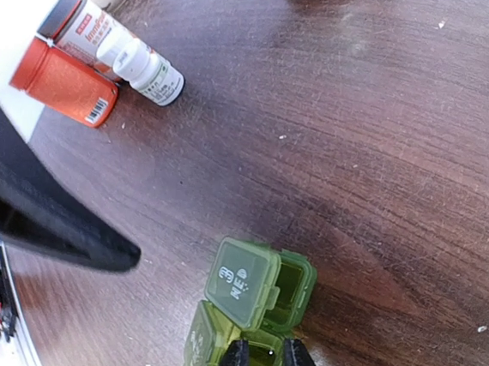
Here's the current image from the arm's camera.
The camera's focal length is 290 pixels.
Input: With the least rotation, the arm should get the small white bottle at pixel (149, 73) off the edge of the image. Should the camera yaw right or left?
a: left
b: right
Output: b: right
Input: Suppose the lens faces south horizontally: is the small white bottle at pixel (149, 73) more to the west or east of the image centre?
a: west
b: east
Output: b: east
